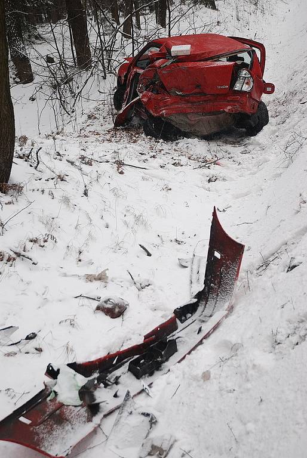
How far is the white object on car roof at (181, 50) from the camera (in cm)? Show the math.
Edge pixels: (170, 51), (191, 49)
True size ~ 36.0 cm
Size in pixels = sqrt((191 - 170)**2 + (51 - 49)**2) = 21 px
Focal length ~ 340 px
Distance from the camera = focal length * true size / size in pixels = 340 * 36.0 / 21 = 582.9 cm
